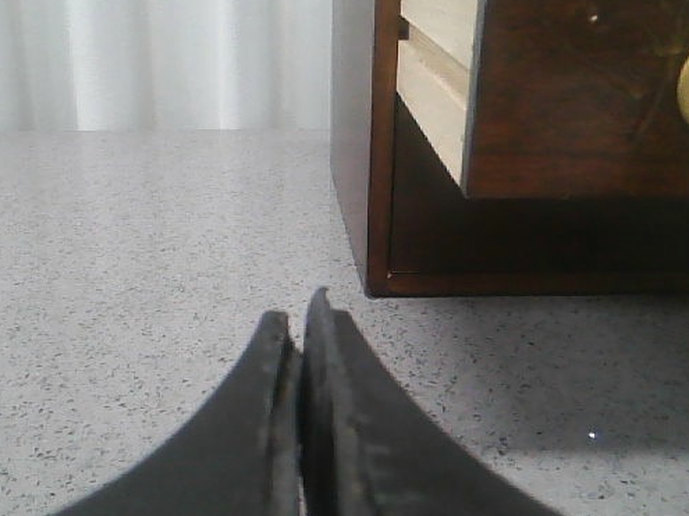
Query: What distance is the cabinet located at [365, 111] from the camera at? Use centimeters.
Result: 37.2 cm
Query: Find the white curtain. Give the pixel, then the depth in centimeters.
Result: [70, 14], 71.7 cm
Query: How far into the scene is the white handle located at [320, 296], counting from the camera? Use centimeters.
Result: no white handle in view
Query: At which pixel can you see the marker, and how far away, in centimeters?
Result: marker not visible
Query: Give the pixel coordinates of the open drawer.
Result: [585, 67]
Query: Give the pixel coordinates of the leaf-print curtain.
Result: not in view
